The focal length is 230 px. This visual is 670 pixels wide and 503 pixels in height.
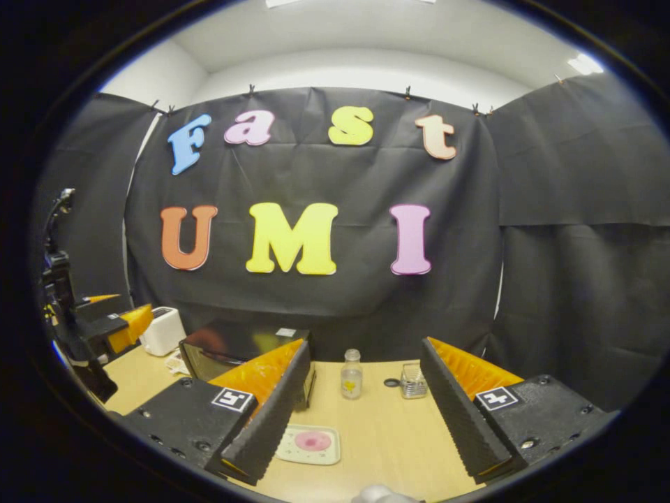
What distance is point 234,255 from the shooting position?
32.59 inches

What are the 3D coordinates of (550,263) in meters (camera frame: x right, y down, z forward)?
(0.773, 0.043, 0.522)

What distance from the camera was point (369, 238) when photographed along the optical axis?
0.829 metres

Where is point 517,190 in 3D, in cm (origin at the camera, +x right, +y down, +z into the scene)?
(77.8, -31.5, 69.2)

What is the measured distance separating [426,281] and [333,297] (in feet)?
1.222

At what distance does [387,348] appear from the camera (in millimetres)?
819

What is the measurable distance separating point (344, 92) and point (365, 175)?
568mm

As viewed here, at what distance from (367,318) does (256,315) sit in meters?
0.441

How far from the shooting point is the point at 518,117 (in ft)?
1.891

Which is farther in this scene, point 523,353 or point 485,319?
point 485,319

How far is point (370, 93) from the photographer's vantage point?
2.779 feet

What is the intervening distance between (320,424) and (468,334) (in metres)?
0.776

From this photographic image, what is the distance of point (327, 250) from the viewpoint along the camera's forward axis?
32.86 inches

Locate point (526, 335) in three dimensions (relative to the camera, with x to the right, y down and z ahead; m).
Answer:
(0.747, 0.379, 0.575)

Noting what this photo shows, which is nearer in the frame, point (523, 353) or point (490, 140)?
point (523, 353)

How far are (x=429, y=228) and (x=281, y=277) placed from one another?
0.614 metres

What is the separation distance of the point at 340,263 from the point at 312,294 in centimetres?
17.3

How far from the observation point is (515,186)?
70.3 cm

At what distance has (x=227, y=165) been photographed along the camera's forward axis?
838 millimetres

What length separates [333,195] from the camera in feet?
2.754
